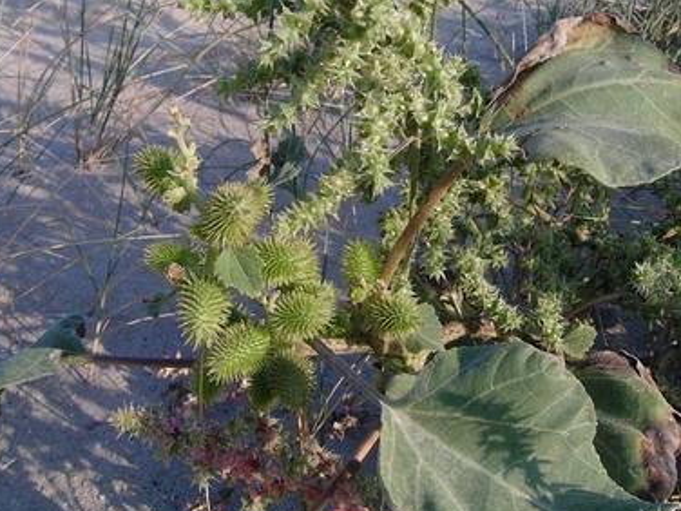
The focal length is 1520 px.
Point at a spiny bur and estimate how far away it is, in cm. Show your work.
Position in the image: (232, 212)
Edges: (196, 236), (270, 189)
Span in the image = √((270 - 196)² + (236 - 189)²) = 88 px
Real span ≈ 2.7 cm
Depth = focal length · real span / span in the image = 1520 · 2.7 / 88 = 46.6 cm
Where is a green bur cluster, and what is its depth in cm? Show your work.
Position in the image: (261, 290)
Edges: (134, 167), (384, 341)
Span in the image = √((384 - 134)² + (341 - 167)²) = 305 px
Real span ≈ 9.5 cm
Depth = focal length · real span / span in the image = 1520 · 9.5 / 305 = 47.3 cm
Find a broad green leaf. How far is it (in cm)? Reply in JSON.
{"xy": [609, 106], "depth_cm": 49.8}
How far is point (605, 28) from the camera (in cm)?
53.1
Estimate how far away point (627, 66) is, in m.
0.510
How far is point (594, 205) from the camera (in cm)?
57.4
